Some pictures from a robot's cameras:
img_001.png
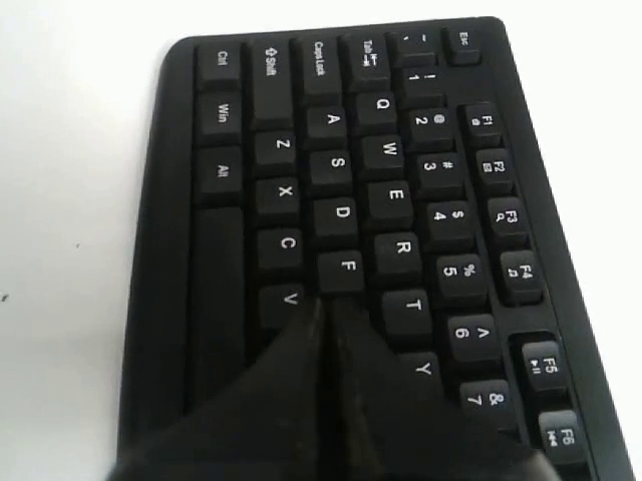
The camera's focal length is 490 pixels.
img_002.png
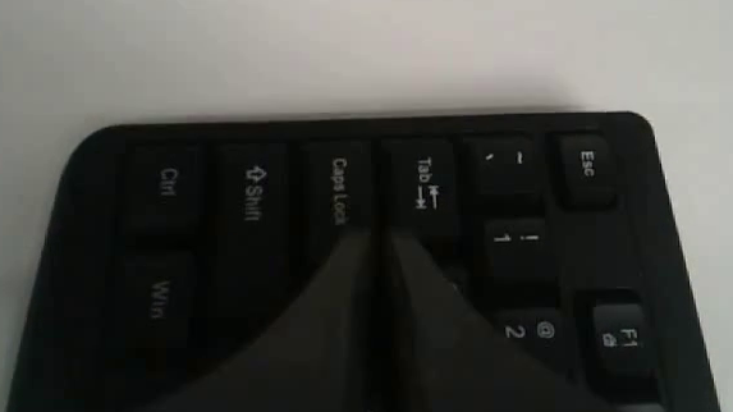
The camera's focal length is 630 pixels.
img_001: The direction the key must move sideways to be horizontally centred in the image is right.
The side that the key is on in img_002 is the left.
